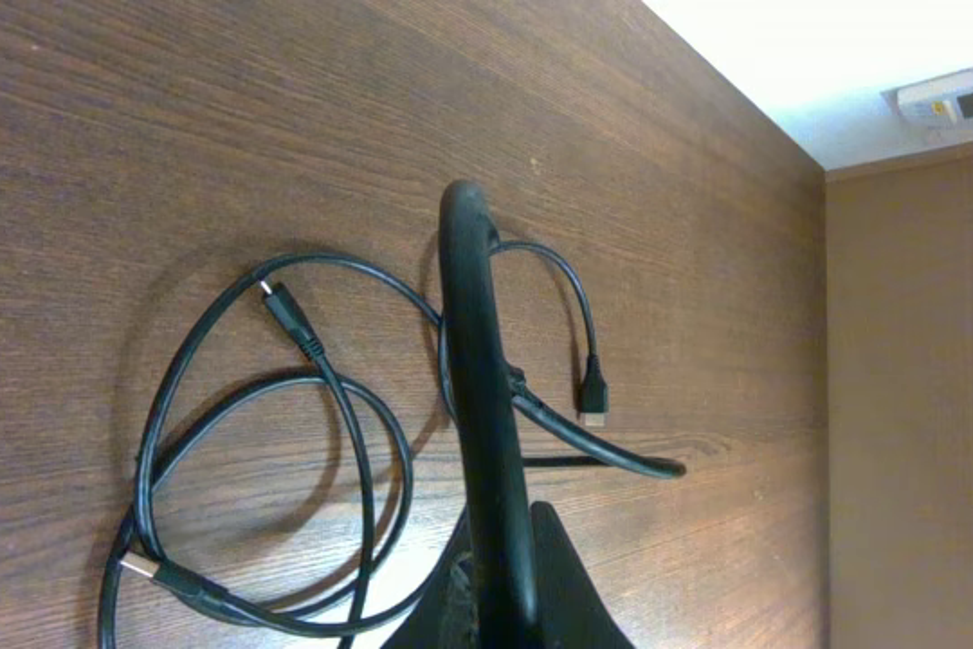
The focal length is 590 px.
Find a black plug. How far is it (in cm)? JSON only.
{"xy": [281, 305], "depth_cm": 27.0}
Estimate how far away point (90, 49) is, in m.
0.227
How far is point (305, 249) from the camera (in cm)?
28.9
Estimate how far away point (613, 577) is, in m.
0.471
